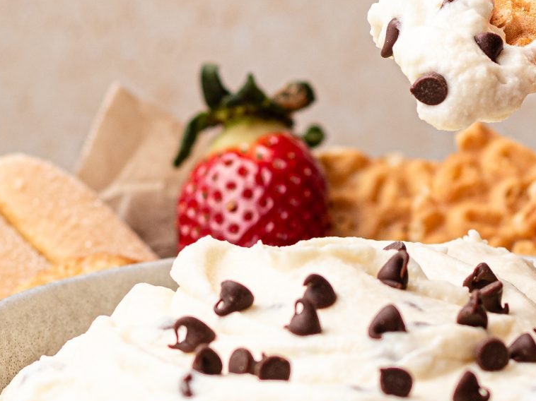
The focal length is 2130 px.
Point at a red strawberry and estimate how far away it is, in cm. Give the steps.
Pixel: (251, 169)
Edges: (248, 75), (257, 242)
Size in pixels = sqrt((257 - 248)**2 + (242 - 75)**2) = 167 px
Real size ~ 4.0 cm
Distance = focal length * real size / size in pixels = 2130 * 4.0 / 167 = 51.0 cm
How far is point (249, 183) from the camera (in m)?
0.50
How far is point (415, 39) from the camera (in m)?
0.40
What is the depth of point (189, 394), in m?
0.35
